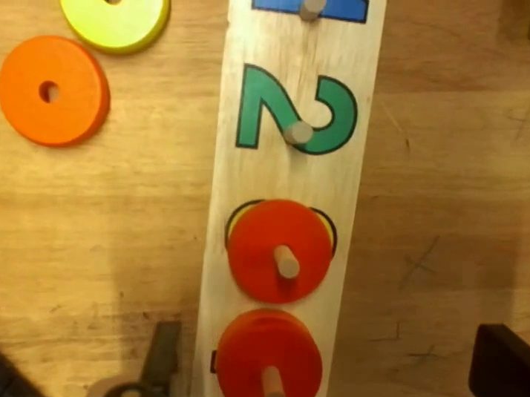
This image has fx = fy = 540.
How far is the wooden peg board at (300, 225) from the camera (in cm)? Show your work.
Actual span ~ 5.3 cm
Edge pixels: (208, 214), (352, 232)
Span in pixels = sqrt((352 - 208)**2 + (232 - 214)**2) = 145 px
Distance = focal length * actual span / span in pixels = 540 * 5.3 / 145 = 19.7 cm
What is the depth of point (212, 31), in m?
0.194
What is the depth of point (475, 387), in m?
0.159
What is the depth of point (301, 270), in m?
0.192
